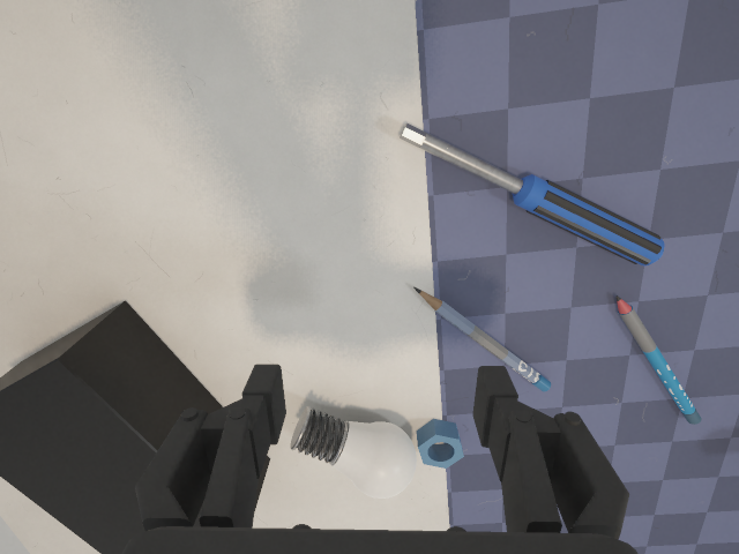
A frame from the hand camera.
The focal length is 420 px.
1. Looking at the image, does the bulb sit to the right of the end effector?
No
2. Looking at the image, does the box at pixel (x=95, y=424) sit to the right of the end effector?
No
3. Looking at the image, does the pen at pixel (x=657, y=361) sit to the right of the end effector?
Yes
